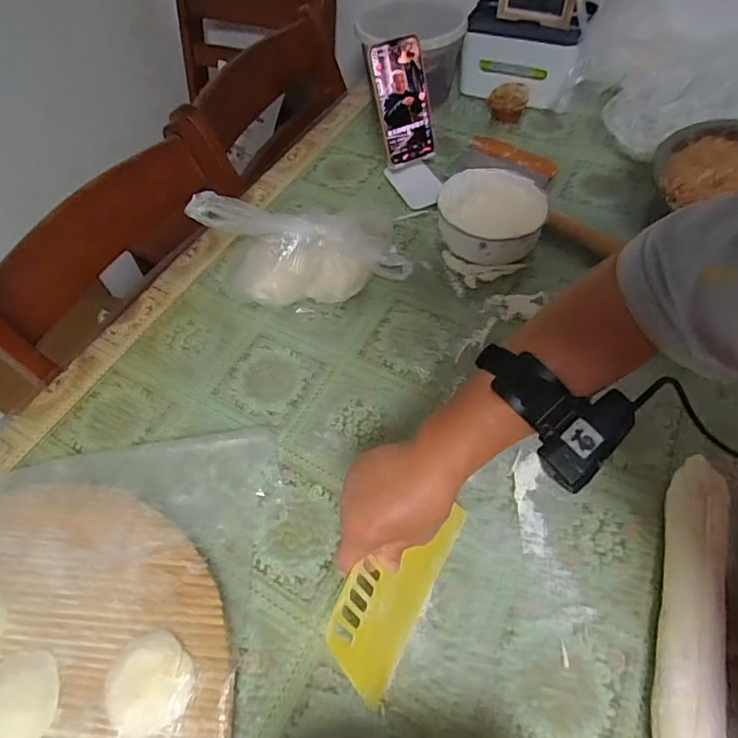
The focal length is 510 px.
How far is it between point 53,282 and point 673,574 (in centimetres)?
73.5

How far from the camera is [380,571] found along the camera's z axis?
412 millimetres

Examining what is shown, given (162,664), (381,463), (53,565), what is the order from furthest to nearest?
1. (53,565)
2. (162,664)
3. (381,463)

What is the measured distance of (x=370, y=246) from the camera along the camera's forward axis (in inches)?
24.02

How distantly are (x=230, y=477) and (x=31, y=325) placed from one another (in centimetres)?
32.5

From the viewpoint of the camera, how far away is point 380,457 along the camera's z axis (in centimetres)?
38.8

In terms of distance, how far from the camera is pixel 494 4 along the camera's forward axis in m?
0.837

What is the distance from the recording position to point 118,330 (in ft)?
2.134

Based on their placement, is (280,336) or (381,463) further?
(280,336)

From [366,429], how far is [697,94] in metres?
0.714

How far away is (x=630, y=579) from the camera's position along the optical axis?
1.535 feet

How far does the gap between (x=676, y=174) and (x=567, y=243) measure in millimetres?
148

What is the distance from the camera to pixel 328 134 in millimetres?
853

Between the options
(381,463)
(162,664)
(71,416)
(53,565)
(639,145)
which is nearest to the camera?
(381,463)

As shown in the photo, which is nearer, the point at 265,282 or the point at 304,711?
the point at 304,711

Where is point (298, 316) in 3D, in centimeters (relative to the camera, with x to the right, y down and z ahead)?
(-9.0, -6.9, 63.8)

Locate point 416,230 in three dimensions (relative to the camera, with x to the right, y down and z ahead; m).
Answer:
(0.068, -0.201, 0.714)

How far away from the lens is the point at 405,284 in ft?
2.164

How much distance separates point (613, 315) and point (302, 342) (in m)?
0.374

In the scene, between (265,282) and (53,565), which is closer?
(53,565)

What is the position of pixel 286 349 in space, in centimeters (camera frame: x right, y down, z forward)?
(-10.1, -2.6, 61.9)

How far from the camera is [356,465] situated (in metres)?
0.395

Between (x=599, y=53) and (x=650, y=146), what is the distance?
0.171m
